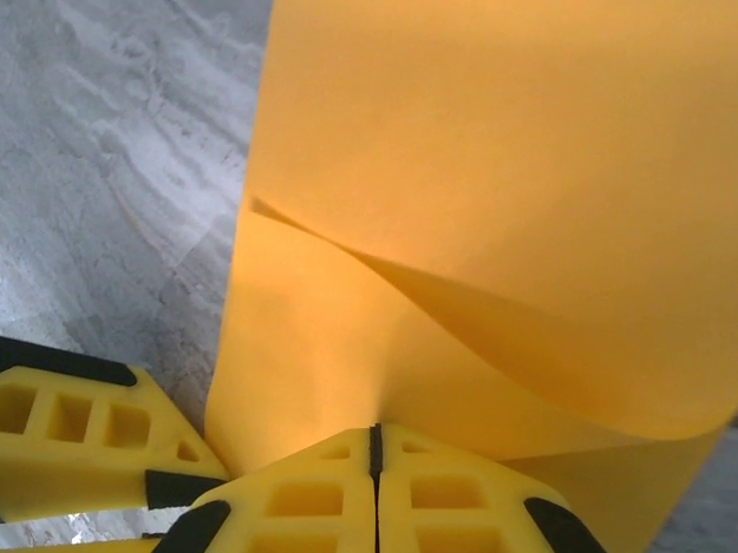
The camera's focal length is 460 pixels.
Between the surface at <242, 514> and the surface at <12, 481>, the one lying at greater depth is the surface at <12, 481>.
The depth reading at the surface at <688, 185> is 6.2 cm.
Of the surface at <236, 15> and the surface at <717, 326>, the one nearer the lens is the surface at <717, 326>.
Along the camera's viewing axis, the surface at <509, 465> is 8.1 cm out.
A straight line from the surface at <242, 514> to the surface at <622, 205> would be 6.8 cm long.
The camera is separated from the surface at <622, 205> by 6.6 cm.
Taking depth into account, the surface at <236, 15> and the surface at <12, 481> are 11.2 cm apart.
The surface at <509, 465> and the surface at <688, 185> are 5.3 cm apart.
